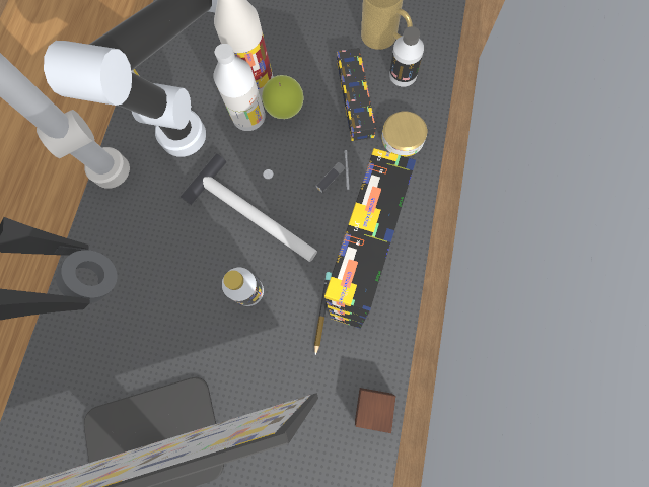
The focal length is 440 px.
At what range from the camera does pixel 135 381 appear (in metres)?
0.776

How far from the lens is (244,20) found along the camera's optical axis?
717 mm

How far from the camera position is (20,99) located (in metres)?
0.626

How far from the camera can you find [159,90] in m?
0.731

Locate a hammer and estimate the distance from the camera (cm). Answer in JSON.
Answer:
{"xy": [242, 206], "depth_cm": 82.6}

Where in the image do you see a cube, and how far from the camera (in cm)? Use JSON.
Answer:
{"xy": [375, 410], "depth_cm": 69.5}

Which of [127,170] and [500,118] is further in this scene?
[500,118]

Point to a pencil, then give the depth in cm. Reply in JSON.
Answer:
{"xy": [321, 315], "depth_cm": 78.3}

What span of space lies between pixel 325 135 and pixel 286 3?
1.107 ft

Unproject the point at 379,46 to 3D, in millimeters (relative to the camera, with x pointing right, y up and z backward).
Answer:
(116, 416, -923)

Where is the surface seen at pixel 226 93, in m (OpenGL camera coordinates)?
(-0.173, 0.264, -0.774)

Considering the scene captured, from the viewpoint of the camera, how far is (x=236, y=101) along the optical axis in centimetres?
79.5

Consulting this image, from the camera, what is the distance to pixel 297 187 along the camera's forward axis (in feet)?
2.819

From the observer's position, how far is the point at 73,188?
3.247 feet

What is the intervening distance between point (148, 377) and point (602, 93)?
0.933 m

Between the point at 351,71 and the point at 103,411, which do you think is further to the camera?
the point at 351,71

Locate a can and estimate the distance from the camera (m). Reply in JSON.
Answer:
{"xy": [404, 133], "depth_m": 0.841}

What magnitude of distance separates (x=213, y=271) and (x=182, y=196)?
0.157 m

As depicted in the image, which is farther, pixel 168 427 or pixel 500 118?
pixel 500 118

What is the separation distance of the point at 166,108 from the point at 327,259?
386 mm

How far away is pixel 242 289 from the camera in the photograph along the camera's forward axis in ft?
2.324
